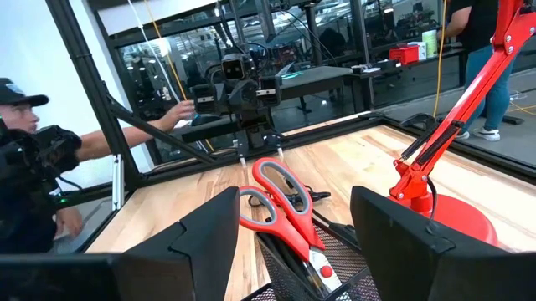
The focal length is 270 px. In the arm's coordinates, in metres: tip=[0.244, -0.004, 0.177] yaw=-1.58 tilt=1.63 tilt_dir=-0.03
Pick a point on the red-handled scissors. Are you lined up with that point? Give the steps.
Red-handled scissors: at (285, 210)
Going straight down, the gripper lands: below the picture
Gap right in the picture ≈ -0.016 m
Gap up in the picture ≈ 0.127 m
Picture right, in the arm's axes = (cos(yaw), sin(yaw)) = (cos(-1.58), sin(-1.58)) = (-0.009, -1.000)
Picture up, in the arm's axes = (-sin(yaw), cos(yaw)) = (1.000, -0.009)
Move = gap right * picture right + gap up * picture up = -0.016 * (-0.009, -1.000) + 0.127 * (1.000, -0.009) = (0.127, 0.015) m
Goal = tip + move = (0.244, -0.004) + (0.127, 0.015) = (0.371, 0.011) m
Length of the move = sqrt(0.127^2 + 0.015^2) = 0.128 m
Lined up (within 0.02 m)? 0.128 >= 0.02, so no
